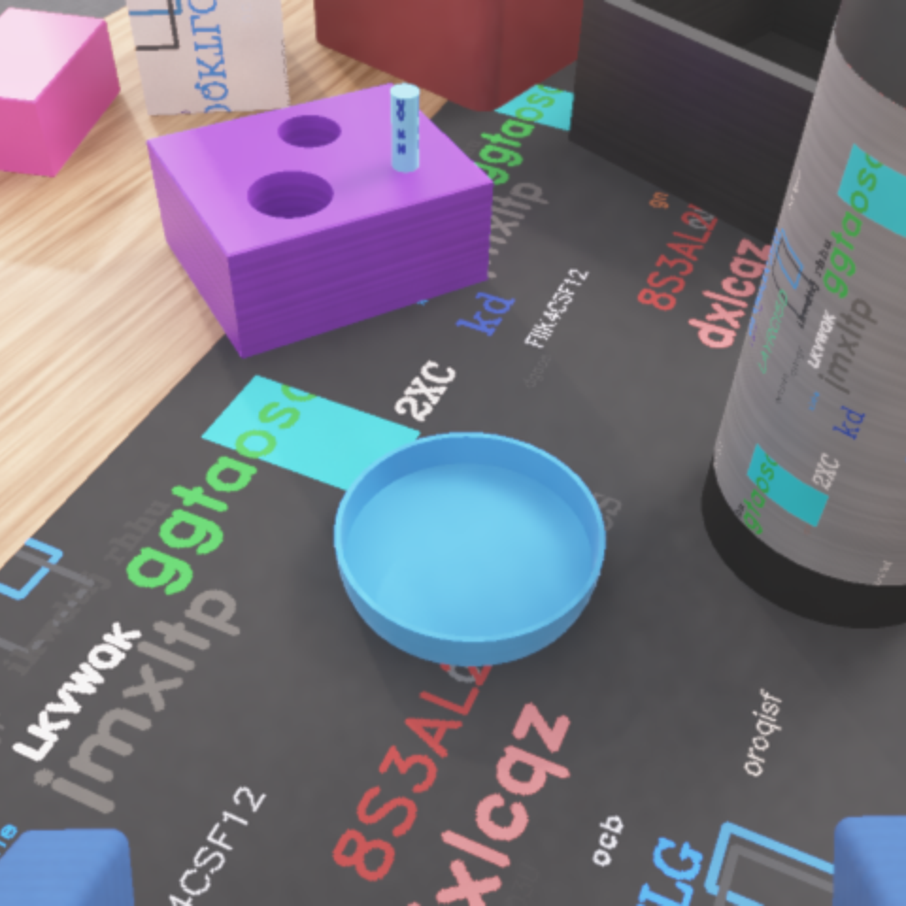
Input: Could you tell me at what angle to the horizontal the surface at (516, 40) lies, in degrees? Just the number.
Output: 90
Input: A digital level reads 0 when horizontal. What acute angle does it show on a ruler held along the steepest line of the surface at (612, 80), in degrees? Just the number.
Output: 90
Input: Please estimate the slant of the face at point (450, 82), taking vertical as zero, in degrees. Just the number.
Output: 0
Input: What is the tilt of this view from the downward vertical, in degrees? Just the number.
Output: 44
